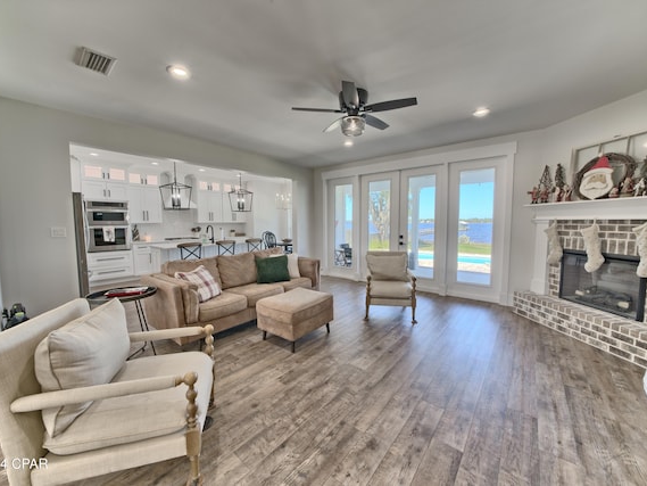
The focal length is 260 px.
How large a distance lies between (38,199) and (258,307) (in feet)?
9.14

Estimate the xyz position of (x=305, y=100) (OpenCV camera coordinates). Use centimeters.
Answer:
(-19, -155, 288)

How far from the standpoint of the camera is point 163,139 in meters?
3.91

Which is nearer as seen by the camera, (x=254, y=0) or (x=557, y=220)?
(x=254, y=0)

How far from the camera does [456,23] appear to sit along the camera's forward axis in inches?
68.8

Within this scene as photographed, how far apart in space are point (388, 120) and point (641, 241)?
297 centimetres

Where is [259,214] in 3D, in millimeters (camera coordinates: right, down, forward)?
(-2052, -915, 8579)

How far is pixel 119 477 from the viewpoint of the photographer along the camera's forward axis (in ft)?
4.72

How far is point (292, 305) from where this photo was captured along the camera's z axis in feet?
9.26

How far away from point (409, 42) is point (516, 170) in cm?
306

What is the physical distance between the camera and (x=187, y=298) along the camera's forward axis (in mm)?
2721

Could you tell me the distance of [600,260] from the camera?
2981 millimetres

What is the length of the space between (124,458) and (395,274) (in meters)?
3.34

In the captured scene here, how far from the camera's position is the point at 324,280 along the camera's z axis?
237 inches

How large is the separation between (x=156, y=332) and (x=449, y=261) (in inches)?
176

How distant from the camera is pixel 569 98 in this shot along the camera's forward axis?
9.05 ft

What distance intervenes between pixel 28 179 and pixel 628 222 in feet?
21.7

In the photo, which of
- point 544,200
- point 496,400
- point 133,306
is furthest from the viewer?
point 133,306

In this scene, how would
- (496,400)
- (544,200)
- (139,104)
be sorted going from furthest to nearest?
(544,200) > (139,104) > (496,400)

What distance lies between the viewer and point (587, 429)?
65.6 inches

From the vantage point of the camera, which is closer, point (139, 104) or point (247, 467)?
point (247, 467)

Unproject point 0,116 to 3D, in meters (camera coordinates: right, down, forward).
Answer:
(-3.37, -1.32, 2.83)

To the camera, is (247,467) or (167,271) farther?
(167,271)
